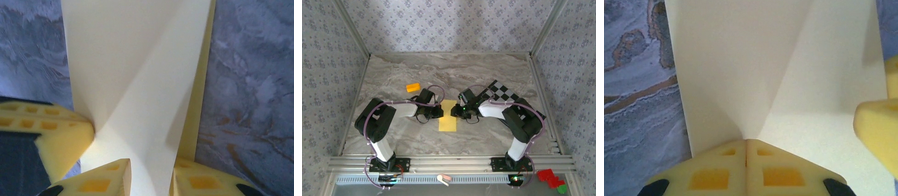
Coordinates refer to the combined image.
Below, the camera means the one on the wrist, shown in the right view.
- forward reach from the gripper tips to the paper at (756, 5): 0.016 metres
